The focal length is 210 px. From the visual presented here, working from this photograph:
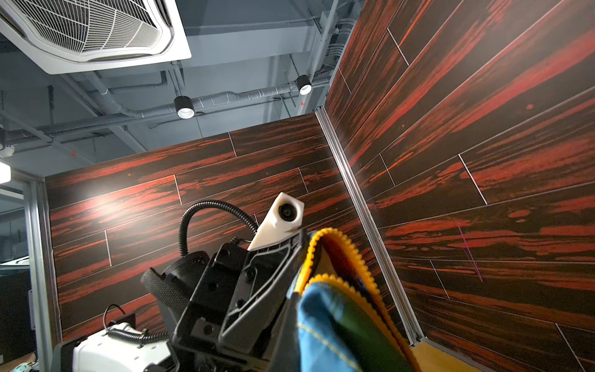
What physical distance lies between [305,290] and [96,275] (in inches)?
33.74

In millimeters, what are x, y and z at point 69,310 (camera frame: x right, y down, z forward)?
(-669, 339, 597)

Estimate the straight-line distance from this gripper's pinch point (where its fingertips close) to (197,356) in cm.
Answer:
4.3

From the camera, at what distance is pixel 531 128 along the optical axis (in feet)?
1.12

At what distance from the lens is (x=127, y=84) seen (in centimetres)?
206.5

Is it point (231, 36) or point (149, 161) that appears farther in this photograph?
point (231, 36)

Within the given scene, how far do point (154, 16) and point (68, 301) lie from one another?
5.291ft

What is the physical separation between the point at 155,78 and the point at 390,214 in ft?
8.41

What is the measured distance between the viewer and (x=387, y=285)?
0.83 metres

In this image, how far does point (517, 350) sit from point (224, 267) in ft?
2.25

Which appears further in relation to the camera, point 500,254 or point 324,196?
point 324,196

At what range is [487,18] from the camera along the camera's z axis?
353 millimetres

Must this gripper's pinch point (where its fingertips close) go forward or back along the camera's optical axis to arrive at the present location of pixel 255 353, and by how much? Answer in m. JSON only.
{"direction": "forward", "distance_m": 0.053}

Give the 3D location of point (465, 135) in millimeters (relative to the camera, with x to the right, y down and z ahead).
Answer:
(339, -94, 435)

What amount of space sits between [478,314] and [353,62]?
764 millimetres

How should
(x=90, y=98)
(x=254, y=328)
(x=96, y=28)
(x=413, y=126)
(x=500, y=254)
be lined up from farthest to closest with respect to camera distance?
(x=90, y=98) > (x=96, y=28) > (x=413, y=126) > (x=500, y=254) > (x=254, y=328)

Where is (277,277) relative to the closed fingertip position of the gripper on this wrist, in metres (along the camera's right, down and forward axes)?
(-0.016, 0.009, 0.045)

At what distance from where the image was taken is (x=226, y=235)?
74.5 centimetres

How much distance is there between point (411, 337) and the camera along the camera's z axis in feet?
0.25

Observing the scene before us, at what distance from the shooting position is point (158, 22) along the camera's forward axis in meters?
1.44

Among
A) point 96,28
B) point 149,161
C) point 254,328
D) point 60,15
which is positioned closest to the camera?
point 254,328

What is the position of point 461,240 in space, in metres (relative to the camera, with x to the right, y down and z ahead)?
(0.389, 0.130, 0.513)

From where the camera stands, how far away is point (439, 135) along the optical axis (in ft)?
1.59

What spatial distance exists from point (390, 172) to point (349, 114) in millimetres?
271

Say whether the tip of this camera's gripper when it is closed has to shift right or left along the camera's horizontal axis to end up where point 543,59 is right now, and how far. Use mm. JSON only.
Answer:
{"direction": "right", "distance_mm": 357}

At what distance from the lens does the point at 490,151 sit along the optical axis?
402 millimetres

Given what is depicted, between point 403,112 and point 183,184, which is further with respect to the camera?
point 183,184
